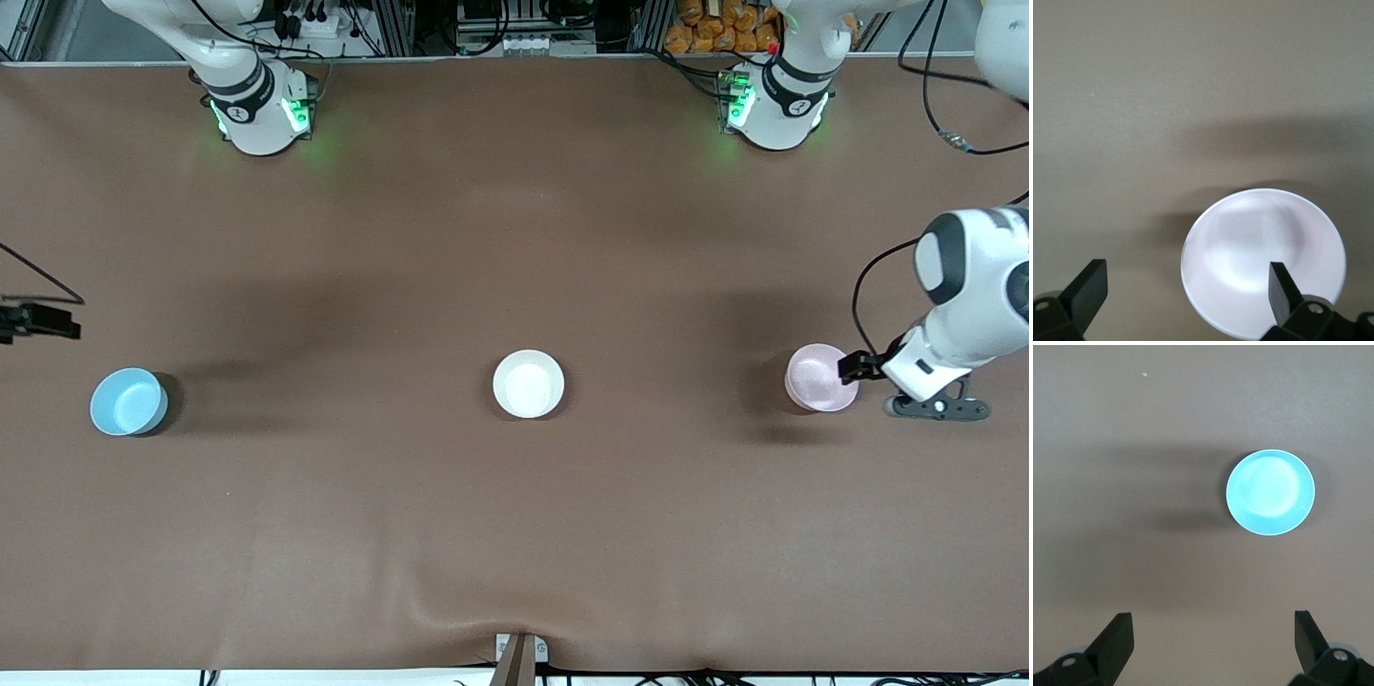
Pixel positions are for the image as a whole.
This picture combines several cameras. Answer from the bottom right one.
The physical width of the blue bowl located at (1270, 493) comes out to 13 centimeters.
The blue bowl located at (1270, 493) lies at roughly 42 centimeters from the camera.
